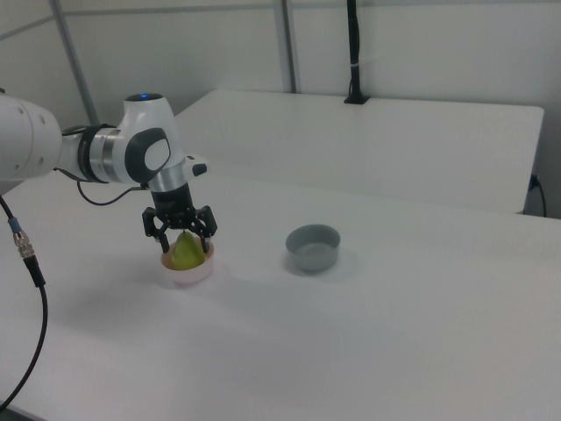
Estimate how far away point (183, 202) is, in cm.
105.8
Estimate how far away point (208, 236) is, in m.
1.120
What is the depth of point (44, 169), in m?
0.715
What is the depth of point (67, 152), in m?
0.906
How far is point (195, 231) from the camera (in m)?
1.100
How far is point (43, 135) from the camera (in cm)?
69.3
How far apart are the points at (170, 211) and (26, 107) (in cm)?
40.6
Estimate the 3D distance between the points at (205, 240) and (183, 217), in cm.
6.9
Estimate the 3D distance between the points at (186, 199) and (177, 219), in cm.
5.1
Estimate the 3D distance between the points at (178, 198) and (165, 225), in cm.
8.7
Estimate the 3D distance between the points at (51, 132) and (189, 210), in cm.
40.4
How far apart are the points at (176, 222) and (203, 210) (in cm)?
6.8
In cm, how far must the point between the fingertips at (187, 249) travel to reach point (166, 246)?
4.6
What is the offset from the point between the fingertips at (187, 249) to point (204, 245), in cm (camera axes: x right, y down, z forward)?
4.2, -1.1, -3.0
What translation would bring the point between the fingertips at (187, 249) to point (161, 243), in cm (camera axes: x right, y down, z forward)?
-5.2, -1.4, -1.1
